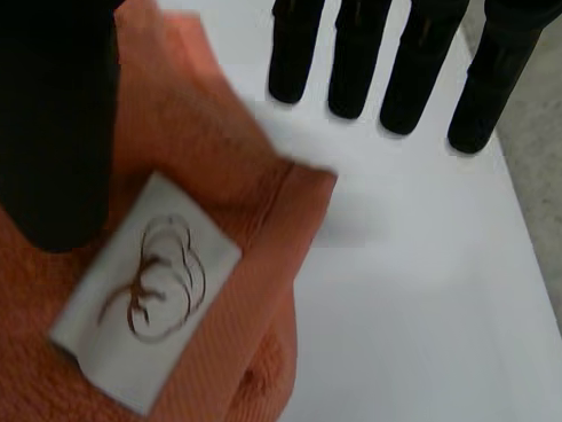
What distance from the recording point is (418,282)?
280mm

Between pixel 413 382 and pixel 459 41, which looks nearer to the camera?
pixel 413 382

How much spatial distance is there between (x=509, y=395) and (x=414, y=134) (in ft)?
0.674

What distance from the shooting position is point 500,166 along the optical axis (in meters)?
0.487

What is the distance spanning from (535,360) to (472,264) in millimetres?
117

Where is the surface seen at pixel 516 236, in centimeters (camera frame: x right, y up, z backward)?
(23.9, -2.6, -45.1)

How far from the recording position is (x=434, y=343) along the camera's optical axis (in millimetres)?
271

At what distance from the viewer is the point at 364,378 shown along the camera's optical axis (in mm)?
217

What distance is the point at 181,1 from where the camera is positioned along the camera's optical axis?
21.4 centimetres

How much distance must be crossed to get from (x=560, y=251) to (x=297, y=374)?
1.313 ft

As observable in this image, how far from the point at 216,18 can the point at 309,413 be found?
19.1cm

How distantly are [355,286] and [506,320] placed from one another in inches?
7.77

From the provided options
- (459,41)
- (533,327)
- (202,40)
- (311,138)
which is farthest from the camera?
(459,41)

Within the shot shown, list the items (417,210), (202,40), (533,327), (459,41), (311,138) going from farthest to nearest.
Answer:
(459,41) → (533,327) → (417,210) → (311,138) → (202,40)

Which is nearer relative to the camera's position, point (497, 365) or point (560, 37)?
point (497, 365)

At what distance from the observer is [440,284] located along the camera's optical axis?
0.299 meters

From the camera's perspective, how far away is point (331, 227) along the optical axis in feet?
0.780

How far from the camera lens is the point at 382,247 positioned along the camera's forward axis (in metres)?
0.266

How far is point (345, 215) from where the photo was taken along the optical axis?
0.249 m

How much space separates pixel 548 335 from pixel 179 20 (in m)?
0.433

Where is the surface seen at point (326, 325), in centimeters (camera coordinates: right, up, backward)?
(2.2, -5.4, -21.2)

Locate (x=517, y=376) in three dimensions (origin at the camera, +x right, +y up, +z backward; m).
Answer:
(0.185, -0.129, -0.342)

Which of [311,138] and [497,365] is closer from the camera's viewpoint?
[311,138]
